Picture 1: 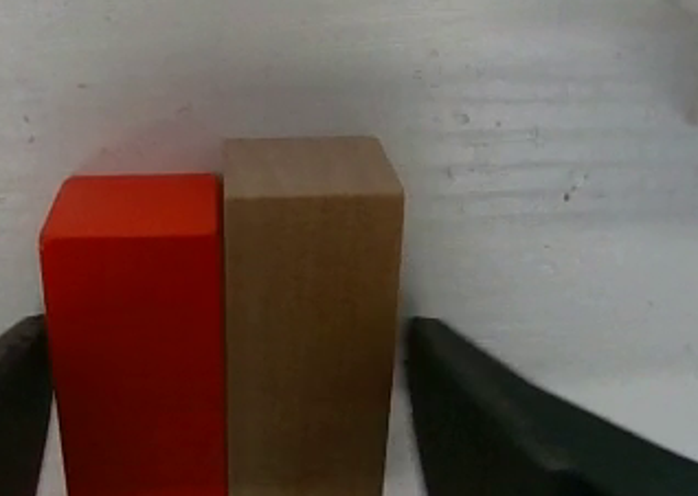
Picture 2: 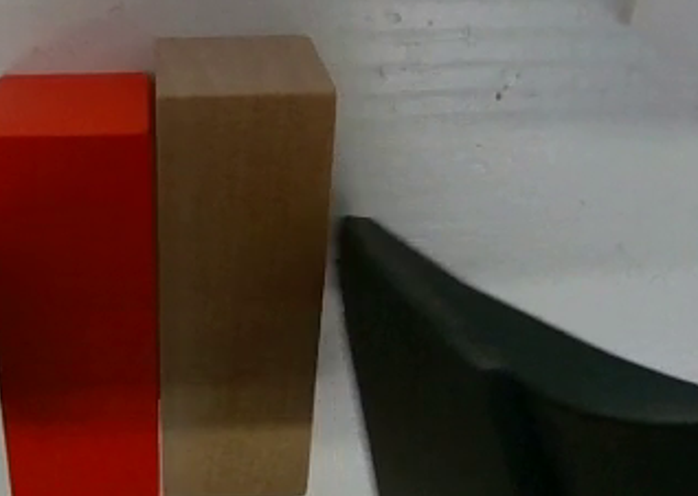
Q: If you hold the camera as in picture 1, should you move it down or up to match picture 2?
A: down
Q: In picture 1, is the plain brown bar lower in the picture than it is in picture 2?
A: yes
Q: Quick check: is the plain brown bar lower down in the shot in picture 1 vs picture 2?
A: yes
